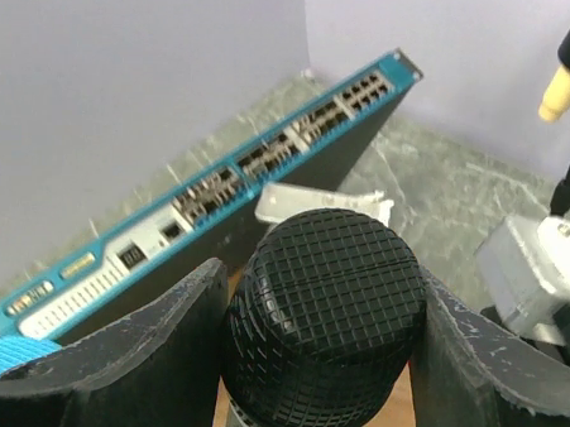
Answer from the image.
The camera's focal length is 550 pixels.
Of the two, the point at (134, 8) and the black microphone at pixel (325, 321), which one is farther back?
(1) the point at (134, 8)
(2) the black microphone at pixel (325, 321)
1
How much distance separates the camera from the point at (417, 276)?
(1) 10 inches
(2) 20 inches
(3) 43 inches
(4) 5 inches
4
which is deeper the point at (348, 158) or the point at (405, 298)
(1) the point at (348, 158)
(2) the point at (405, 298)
1
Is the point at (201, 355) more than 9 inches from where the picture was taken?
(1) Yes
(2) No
2
